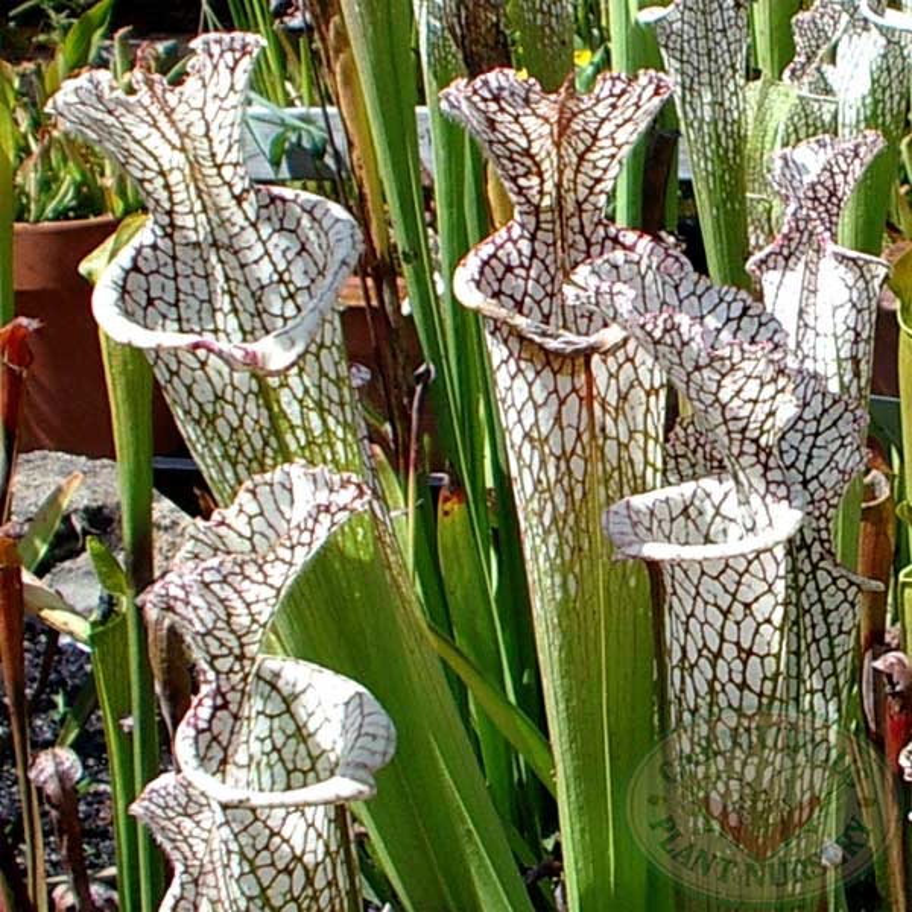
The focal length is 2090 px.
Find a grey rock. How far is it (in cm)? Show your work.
Pixel: (85, 520)
Endpoints: (15, 467), (158, 573)
Size in pixels = sqrt((158 - 15)**2 + (573 - 467)**2) = 178 px
Real size ~ 7.3 cm
Distance = focal length * real size / size in pixels = 2090 * 7.3 / 178 = 85.7 cm
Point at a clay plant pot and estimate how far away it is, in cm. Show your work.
Pixel: (67, 344)
Endpoints: (43, 222), (88, 453)
Size in pixels = sqrt((88 - 43)**2 + (453 - 222)**2) = 235 px
Real size ~ 10.5 cm
Distance = focal length * real size / size in pixels = 2090 * 10.5 / 235 = 93.4 cm
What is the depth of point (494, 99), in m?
0.335
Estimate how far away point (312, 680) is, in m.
0.323
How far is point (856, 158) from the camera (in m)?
0.365
